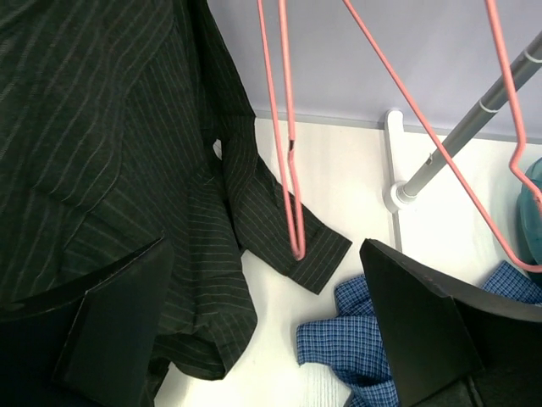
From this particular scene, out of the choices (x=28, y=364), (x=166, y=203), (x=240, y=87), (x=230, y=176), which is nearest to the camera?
(x=28, y=364)

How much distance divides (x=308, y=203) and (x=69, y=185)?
1.357 ft

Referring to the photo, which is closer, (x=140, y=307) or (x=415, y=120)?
(x=140, y=307)

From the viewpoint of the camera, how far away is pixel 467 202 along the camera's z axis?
592 mm

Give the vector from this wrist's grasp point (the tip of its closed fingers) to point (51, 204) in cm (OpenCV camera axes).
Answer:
(-13.6, -2.0, 5.4)

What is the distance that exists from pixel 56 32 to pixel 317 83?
47.1cm

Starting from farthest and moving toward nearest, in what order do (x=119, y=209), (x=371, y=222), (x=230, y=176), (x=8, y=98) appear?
(x=371, y=222), (x=230, y=176), (x=119, y=209), (x=8, y=98)

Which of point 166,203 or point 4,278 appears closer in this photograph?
point 4,278

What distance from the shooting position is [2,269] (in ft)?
0.562

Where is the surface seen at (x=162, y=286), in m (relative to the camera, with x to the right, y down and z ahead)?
(-0.045, 0.033, 0.135)

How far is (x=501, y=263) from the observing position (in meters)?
0.537

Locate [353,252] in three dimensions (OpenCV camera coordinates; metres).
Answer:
(0.134, 0.075, 0.543)

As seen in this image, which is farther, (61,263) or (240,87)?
(240,87)

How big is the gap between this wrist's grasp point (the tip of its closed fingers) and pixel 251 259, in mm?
387

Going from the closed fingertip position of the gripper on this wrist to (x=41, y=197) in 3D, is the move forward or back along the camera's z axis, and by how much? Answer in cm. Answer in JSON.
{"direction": "forward", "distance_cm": 4.7}

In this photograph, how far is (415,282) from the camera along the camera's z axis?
97 millimetres

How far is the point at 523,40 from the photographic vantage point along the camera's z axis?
1.591ft

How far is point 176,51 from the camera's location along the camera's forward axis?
34.3 cm

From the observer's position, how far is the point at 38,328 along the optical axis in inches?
2.51

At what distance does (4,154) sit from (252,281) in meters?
0.393

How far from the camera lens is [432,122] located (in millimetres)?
663

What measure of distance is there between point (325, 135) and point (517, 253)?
15.39 inches

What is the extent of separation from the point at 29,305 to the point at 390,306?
108 millimetres

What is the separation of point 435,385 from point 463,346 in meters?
0.020

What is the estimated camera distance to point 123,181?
0.822 ft

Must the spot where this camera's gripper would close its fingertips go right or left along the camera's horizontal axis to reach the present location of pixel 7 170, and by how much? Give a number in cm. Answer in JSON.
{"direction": "left", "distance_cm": 13.4}

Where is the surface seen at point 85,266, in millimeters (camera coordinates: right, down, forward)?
(-139, 45, 244)
